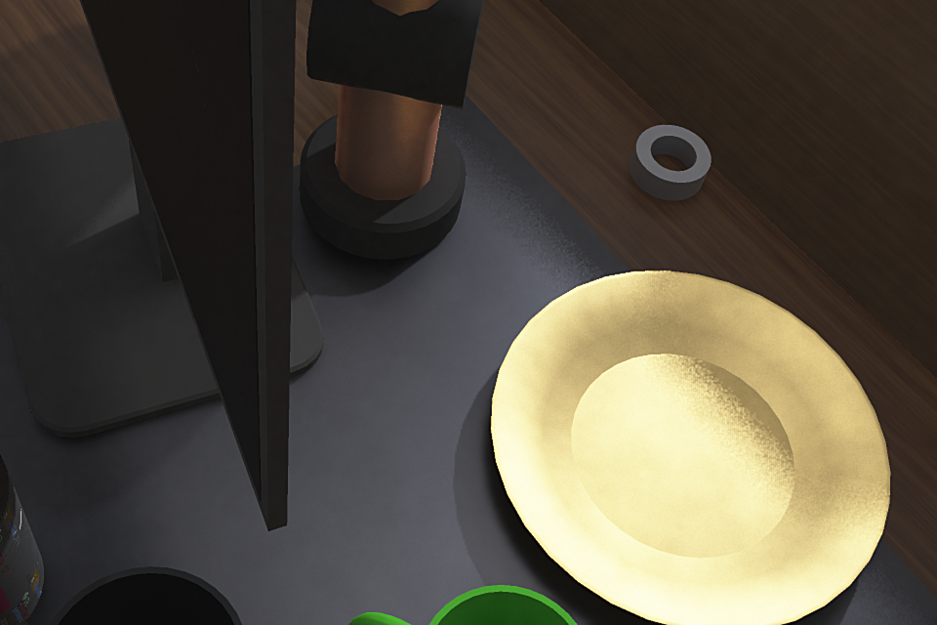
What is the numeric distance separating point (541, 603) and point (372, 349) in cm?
24.0

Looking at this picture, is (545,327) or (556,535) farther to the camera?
(545,327)

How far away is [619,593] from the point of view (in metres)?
0.646

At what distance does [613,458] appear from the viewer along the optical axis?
71.1 centimetres

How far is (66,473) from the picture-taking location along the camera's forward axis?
666 mm

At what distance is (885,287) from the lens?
109.8cm

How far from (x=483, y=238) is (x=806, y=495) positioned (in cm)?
25.5

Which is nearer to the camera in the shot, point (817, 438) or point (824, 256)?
point (817, 438)

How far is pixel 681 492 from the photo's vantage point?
704 mm

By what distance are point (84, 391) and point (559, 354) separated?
0.899 feet

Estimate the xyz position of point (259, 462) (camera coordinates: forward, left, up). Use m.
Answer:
(0.470, 0.080, -0.057)

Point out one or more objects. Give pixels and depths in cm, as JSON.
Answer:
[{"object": "plate", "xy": [690, 450], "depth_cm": 72.0}]

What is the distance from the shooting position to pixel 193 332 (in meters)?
0.715

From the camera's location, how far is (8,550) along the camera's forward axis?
1.830 feet

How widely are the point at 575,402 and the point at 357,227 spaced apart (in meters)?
0.169

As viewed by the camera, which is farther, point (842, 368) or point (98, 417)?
point (842, 368)

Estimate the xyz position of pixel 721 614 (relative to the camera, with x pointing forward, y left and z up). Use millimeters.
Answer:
(648, -134, -159)

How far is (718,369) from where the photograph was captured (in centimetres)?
75.5
